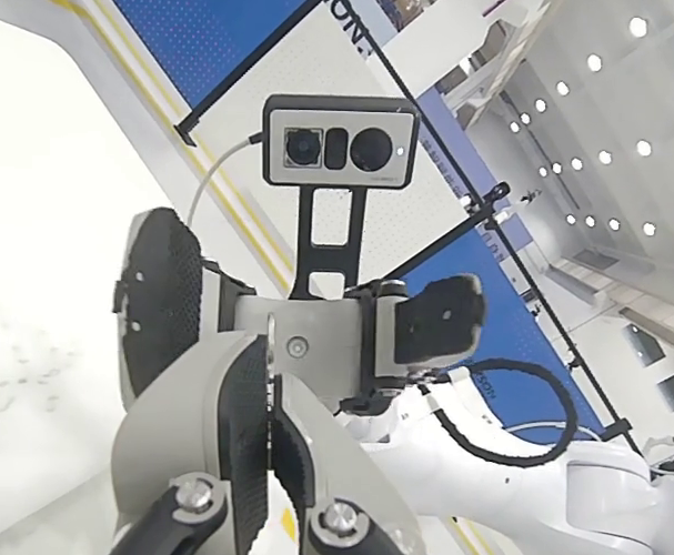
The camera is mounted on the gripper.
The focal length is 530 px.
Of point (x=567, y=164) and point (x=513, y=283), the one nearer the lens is point (x=513, y=283).
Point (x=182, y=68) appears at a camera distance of 3.23 meters.
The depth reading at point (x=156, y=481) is 0.08 meters.
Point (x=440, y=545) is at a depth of 2.93 meters.
